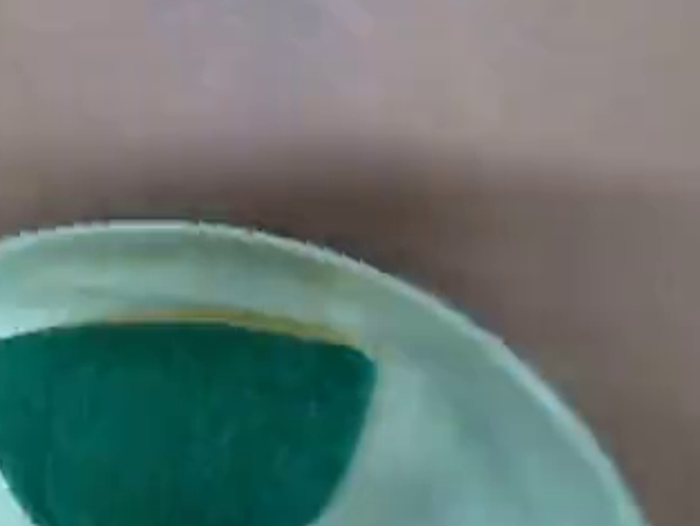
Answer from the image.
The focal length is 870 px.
From where this photo was taken, how far away is the point at column 287, row 354? Measure in cm. Number only.

13.3

distance camera the point at column 596, row 236
Measure in cm. Number only.

16.1

The point at column 604, row 25 nearer to the lens than the point at column 291, row 386?

no

What is the depth value of the point at column 642, row 260? Measure in cm. Number only.

16.2

Any idea how far the point at column 287, row 354 is from the point at column 596, row 236? Measure in cm. Number only.

6.3

Compute the norm of the vector from the point at column 517, row 218 to the point at column 604, row 25. Measure in cm. Number only.

3.5

What's the distance from my viewpoint to the point at column 25, row 280? Measure in cm. Number only.

14.9

